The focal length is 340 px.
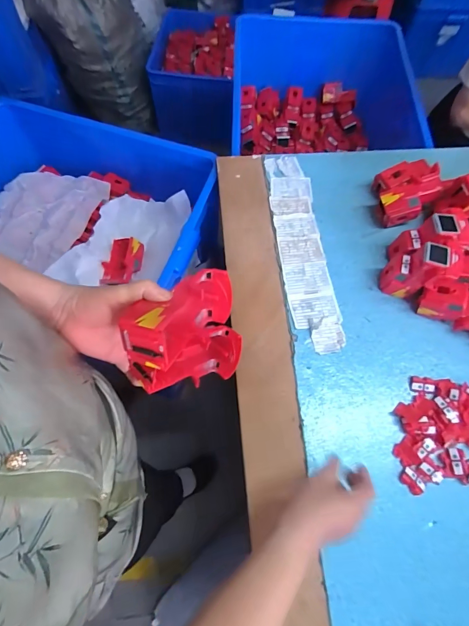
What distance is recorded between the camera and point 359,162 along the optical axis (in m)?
0.758

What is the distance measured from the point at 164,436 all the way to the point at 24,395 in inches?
37.49

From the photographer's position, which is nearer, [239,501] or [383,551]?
[383,551]

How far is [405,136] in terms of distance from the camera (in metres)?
1.229

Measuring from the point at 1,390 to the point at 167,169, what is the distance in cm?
75.3

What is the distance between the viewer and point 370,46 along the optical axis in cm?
101.9

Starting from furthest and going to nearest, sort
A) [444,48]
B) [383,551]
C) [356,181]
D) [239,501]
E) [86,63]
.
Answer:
[444,48] → [86,63] → [239,501] → [356,181] → [383,551]

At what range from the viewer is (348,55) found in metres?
1.055

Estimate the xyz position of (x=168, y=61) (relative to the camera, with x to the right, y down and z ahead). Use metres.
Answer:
(-0.295, -1.124, 1.512)

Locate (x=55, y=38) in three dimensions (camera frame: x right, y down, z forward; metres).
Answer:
(-0.641, -0.985, 1.210)

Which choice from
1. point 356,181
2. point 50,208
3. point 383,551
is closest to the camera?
point 383,551

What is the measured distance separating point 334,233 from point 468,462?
44.9 cm

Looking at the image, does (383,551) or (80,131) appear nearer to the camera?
(383,551)

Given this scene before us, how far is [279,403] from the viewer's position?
0.549 meters

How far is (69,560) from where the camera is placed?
19.3 cm

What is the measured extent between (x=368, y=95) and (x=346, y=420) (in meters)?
1.146

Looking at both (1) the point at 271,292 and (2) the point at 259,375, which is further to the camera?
(1) the point at 271,292

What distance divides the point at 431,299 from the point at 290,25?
37.44 inches

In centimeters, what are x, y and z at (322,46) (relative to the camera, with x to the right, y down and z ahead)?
(27.3, -82.3, 104.4)

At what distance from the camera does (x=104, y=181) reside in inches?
34.89

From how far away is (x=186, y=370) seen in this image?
0.438 m

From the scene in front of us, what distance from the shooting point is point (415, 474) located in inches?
19.98

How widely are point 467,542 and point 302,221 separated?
586 millimetres
